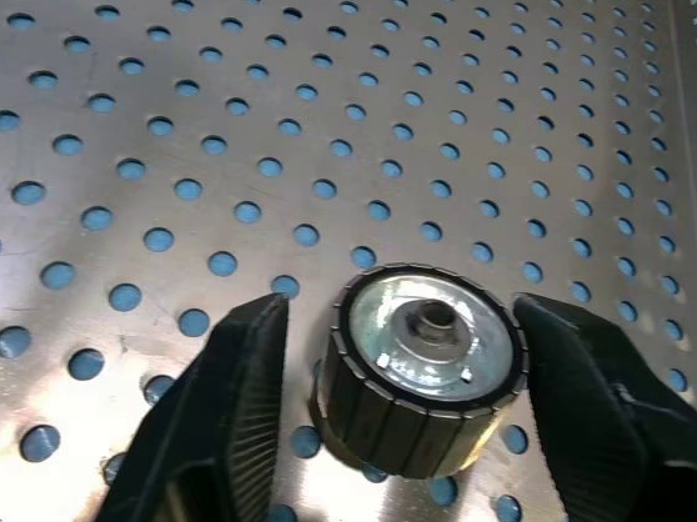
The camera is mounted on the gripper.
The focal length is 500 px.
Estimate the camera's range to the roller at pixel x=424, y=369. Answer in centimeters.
8.7 cm
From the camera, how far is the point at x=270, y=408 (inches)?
3.7 in
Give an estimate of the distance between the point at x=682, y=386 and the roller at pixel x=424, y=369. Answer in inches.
4.2 in
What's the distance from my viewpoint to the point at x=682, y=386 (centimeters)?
14.7 cm
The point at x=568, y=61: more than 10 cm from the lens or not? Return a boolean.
true
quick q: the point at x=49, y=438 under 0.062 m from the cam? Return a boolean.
false
